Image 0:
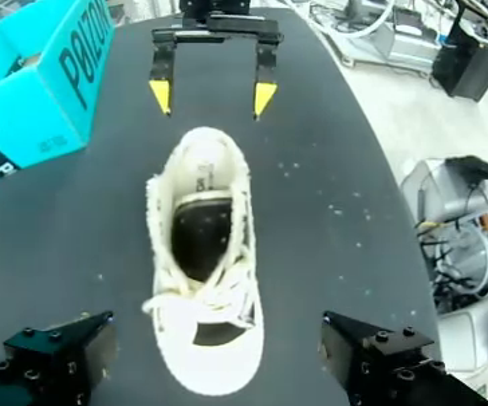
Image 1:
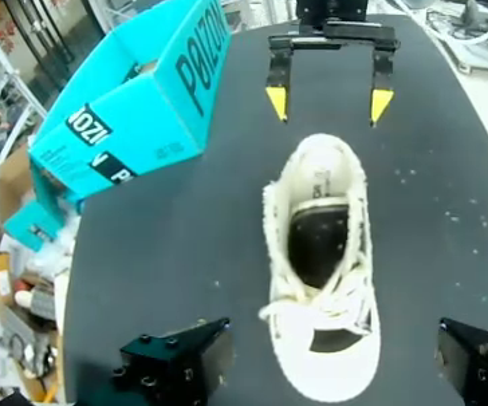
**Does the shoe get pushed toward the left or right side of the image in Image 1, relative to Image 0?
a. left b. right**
b.

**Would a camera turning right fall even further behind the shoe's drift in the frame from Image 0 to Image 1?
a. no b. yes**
a.

